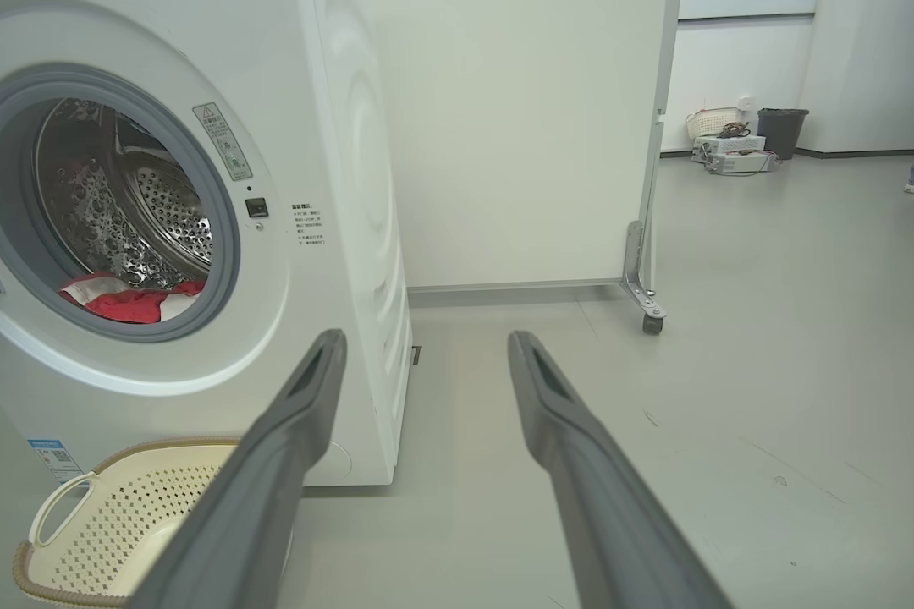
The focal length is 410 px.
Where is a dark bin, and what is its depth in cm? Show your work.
Location: (784, 131)
Opposite edges: (756, 132), (799, 135)
Apparent span = sqrt((799 - 756)^2 + (135 - 132)^2) = 43 px
True span ≈ 24.8 cm
Depth = focal length * true span / apparent span = 410 * 24.8 / 43 = 236.5 cm
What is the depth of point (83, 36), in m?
0.387
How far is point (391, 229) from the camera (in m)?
0.796
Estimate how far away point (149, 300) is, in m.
0.591
